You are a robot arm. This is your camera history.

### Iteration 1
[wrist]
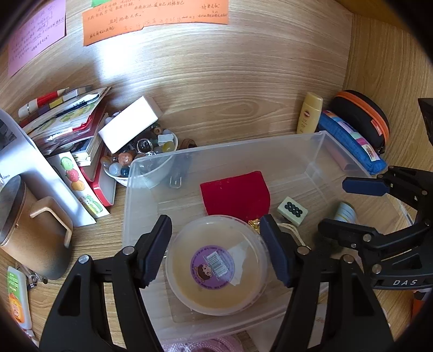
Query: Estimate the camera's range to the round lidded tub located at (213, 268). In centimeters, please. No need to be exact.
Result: 9 cm
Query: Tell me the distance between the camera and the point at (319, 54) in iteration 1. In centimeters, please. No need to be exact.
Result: 22 cm

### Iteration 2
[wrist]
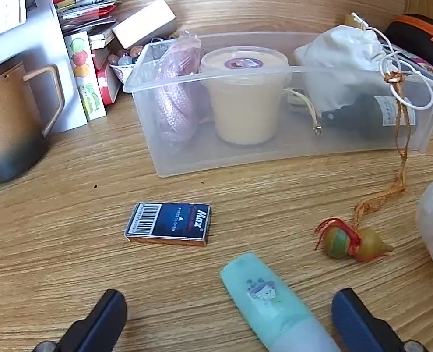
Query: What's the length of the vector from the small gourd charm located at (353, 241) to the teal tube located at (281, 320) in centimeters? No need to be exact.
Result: 6 cm
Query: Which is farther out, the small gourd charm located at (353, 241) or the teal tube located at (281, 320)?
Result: The small gourd charm

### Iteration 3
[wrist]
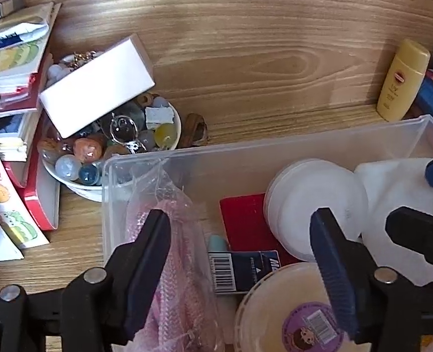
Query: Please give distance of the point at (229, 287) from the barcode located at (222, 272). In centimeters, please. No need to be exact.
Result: 1 cm
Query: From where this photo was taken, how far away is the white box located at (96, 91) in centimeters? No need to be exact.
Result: 17 cm
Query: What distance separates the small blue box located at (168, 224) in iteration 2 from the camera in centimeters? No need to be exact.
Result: 15 cm
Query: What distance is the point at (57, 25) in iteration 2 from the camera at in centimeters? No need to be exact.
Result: 21 cm
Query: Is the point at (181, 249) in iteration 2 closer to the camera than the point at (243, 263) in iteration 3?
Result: Yes
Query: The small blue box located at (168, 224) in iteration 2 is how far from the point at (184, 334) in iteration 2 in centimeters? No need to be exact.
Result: 6 cm
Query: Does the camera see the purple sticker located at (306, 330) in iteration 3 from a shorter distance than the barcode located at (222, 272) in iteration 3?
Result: Yes
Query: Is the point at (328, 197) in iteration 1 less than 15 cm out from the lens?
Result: No
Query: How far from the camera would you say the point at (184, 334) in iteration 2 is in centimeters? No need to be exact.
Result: 11 cm
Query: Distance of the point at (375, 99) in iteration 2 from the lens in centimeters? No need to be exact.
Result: 17 cm
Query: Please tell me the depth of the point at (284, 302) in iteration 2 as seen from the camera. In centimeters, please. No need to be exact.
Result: 10 cm
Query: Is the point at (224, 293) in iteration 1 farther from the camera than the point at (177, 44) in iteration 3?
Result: No
